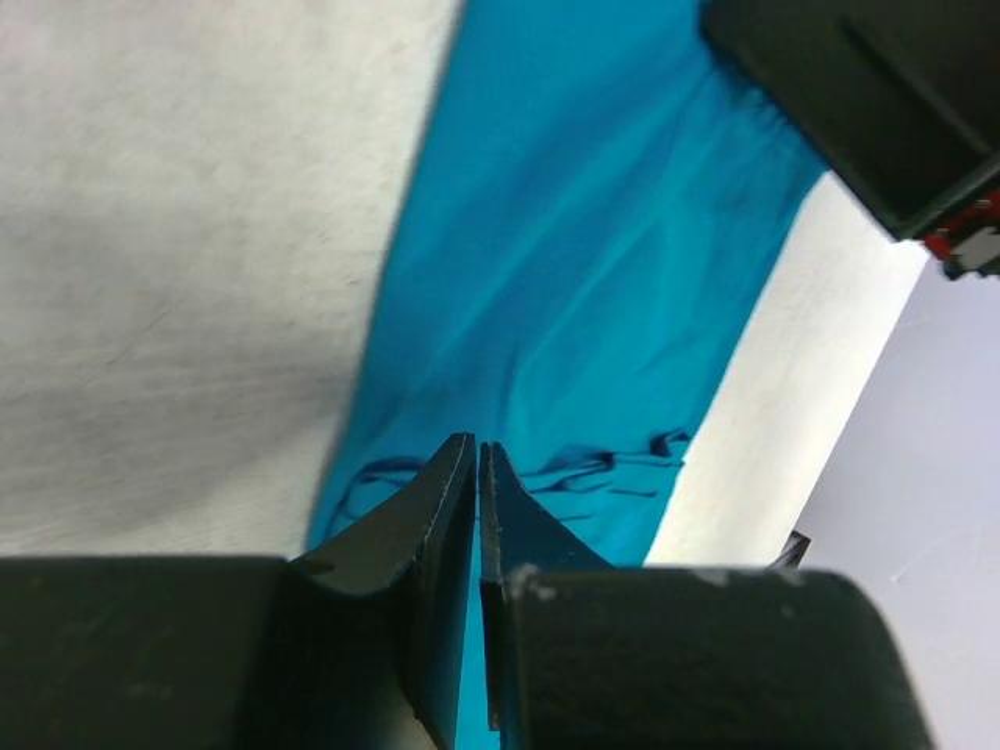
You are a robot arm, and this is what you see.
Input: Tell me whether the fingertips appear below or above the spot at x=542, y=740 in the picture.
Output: above
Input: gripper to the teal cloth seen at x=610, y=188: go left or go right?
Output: right
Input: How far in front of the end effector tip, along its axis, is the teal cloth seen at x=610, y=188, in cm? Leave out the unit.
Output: 8
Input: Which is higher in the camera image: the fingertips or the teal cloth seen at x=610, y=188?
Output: the teal cloth seen at x=610, y=188
